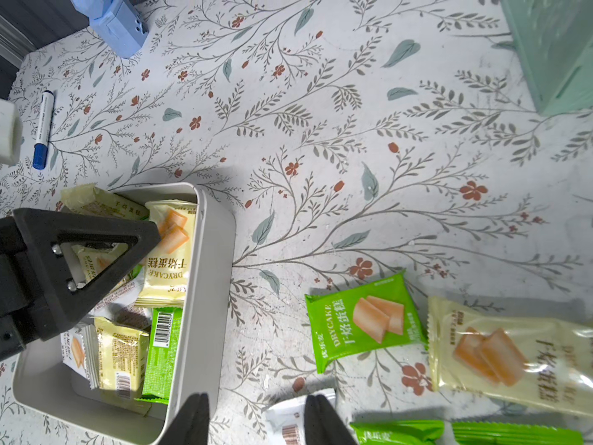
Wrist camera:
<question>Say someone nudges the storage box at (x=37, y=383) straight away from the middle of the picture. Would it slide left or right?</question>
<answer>left</answer>
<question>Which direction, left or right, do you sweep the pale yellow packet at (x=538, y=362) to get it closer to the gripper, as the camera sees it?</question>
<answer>left</answer>
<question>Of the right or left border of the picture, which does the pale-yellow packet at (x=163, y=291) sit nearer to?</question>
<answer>left</answer>
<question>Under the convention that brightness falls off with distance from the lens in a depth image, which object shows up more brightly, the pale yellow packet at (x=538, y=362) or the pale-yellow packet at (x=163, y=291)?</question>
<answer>the pale yellow packet</answer>
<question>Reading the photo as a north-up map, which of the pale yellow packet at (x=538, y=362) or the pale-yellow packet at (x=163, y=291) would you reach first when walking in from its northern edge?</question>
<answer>the pale-yellow packet</answer>
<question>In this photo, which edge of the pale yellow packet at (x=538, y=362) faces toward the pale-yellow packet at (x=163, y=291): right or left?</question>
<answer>left</answer>
